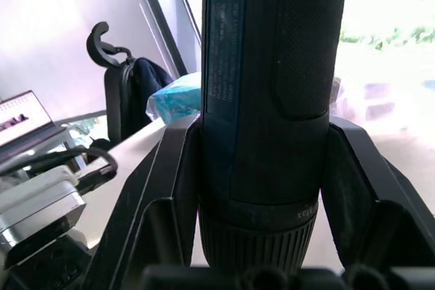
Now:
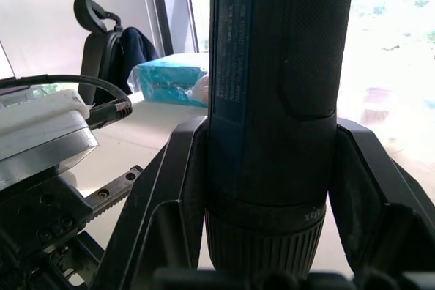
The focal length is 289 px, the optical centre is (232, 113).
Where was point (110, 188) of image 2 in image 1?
hidden
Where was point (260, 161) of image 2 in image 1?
moved
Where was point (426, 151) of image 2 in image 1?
out of view
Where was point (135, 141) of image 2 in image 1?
hidden
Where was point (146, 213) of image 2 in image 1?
on the gripper
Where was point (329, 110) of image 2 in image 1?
on the gripper
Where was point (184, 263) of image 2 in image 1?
on the gripper
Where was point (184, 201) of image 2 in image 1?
on the gripper
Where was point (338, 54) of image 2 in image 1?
on the gripper
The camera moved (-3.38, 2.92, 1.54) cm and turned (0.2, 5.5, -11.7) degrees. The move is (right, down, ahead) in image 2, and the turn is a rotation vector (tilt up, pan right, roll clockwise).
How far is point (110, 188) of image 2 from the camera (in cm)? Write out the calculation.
In image 1: hidden, so can't triangulate
Estimated depth ≈ 15.1 cm
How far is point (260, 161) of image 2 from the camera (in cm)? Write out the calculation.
In image 1: it moved, so can't triangulate
Estimated depth ≈ 7.1 cm
